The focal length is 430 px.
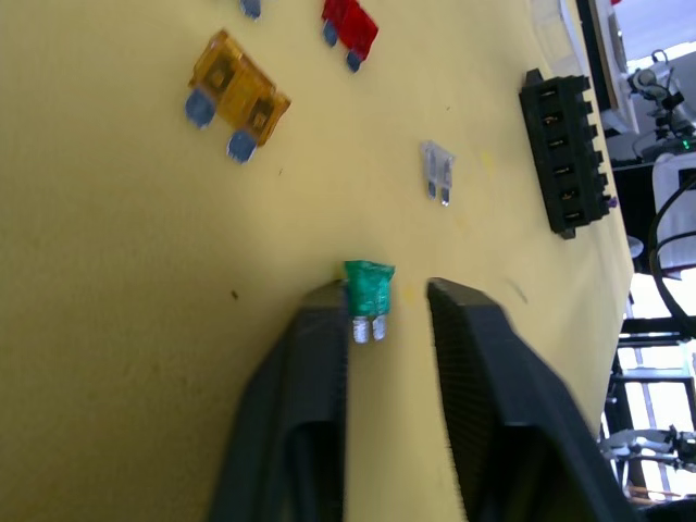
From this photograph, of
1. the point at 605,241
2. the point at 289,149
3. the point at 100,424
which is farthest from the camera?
the point at 605,241

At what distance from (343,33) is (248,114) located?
51 millimetres

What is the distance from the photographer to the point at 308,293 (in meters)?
0.093

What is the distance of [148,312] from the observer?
2.66 inches

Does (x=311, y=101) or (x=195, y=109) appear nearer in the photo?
(x=195, y=109)

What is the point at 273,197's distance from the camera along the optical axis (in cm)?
9.1

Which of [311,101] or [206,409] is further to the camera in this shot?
[311,101]

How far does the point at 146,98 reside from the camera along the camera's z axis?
7.4cm

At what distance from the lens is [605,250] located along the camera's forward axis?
0.432 m

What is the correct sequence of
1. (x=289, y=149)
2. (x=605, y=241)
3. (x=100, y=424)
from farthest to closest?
(x=605, y=241) → (x=289, y=149) → (x=100, y=424)

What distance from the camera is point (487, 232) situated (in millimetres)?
182

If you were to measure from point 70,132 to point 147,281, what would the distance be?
2.5 centimetres

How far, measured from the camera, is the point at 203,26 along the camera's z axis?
0.283ft

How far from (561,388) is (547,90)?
0.808ft

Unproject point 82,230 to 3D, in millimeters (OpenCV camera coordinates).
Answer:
(-39, -4, 63)

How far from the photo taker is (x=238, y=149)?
85mm

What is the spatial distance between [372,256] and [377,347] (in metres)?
0.024

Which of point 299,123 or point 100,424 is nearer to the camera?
point 100,424

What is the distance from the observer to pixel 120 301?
0.065 m

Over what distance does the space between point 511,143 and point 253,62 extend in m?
0.187

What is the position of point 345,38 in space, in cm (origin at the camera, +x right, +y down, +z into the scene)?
(0.0, -6.2, 12.0)

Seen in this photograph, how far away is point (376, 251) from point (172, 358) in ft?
0.203

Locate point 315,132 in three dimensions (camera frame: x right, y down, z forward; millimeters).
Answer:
(-8, -31, 106)
